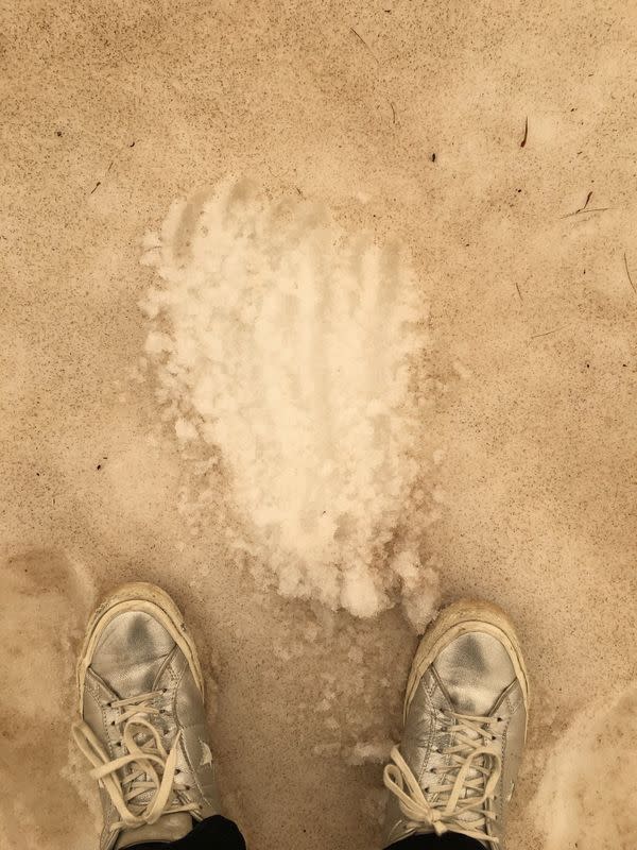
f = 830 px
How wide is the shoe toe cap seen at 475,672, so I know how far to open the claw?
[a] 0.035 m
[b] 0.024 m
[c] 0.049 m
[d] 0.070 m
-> d
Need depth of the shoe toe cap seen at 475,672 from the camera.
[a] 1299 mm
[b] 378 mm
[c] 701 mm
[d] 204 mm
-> c
